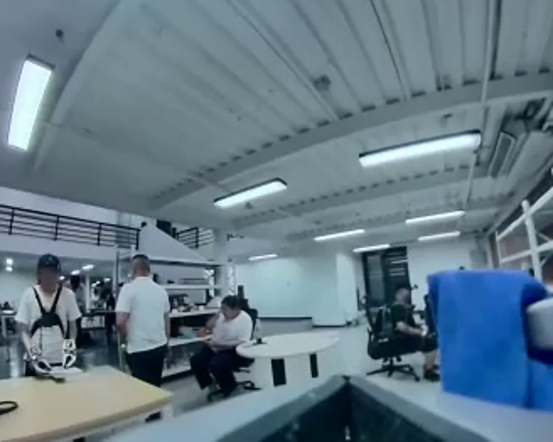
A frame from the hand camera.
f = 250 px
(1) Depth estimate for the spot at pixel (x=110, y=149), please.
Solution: 267 centimeters
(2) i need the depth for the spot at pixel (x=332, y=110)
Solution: 222 centimeters
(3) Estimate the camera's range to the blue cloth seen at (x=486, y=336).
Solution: 9 centimeters
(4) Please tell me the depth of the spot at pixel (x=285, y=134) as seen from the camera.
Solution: 260 centimeters
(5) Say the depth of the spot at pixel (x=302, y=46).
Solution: 158 centimeters
